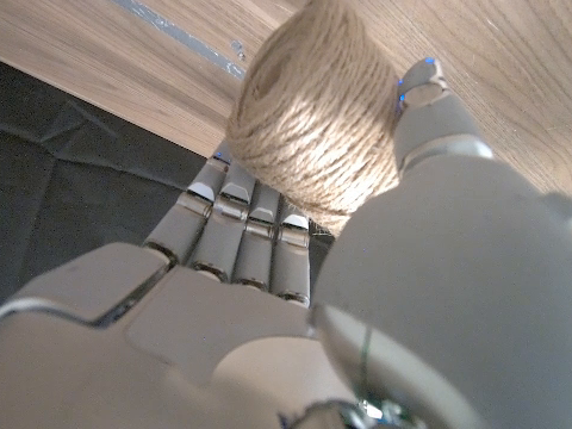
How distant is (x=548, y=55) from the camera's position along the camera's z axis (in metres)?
0.246

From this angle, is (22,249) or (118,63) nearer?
(118,63)

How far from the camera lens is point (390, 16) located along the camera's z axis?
0.781ft

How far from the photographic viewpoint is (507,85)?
27.9 cm

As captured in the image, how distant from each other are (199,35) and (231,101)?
96 millimetres

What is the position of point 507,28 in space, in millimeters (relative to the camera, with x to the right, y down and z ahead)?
(177, -139, 232)

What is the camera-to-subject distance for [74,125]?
0.444 metres

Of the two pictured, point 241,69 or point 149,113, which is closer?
point 241,69

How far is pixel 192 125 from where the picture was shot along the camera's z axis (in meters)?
0.455

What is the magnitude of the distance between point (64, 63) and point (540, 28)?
0.544 meters

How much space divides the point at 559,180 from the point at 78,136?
0.753 meters

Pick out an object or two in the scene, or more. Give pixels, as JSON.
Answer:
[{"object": "spool", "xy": [317, 113]}]

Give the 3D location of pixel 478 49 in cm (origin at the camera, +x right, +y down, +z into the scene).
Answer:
(16.8, -13.4, 25.1)

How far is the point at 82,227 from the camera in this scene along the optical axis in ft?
1.408

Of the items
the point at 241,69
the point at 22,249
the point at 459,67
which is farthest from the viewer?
the point at 22,249

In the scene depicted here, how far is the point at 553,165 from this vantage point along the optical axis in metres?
0.373

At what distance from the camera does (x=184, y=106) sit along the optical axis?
1.340 feet

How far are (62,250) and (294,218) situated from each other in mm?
475
